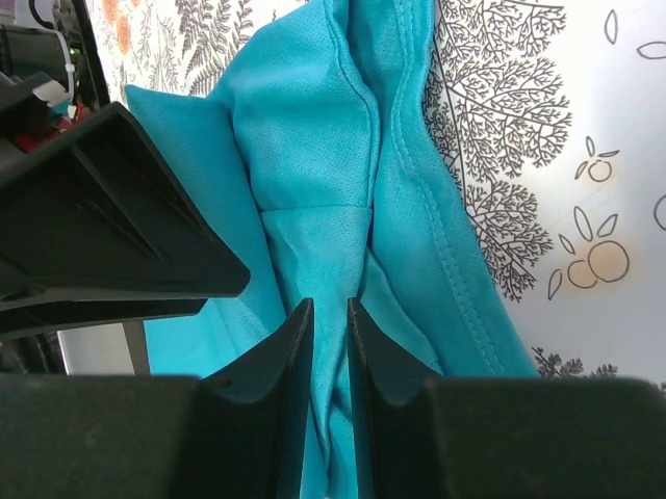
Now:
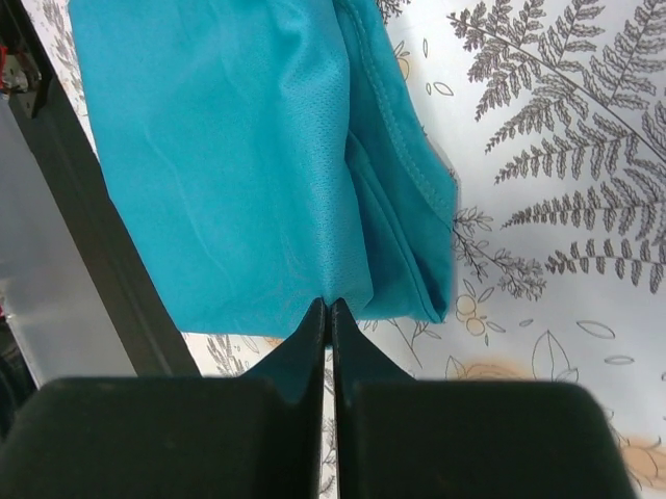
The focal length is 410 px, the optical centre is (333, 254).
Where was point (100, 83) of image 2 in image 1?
hidden
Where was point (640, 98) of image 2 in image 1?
out of view
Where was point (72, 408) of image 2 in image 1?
on the gripper
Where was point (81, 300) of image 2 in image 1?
[114, 345]
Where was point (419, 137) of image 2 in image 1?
hidden
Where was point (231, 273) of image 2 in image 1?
hidden
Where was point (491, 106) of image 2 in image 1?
hidden
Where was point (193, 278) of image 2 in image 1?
hidden
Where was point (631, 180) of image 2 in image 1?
out of view
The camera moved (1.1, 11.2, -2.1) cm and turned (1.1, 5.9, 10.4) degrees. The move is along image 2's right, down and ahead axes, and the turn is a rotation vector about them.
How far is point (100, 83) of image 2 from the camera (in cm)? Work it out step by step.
Same point in image 1: hidden, so can't triangulate
Depth by eye: about 25.7 cm
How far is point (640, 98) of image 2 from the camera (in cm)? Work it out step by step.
Same point in image 1: out of view, so can't triangulate
Depth by eye: about 12.7 cm
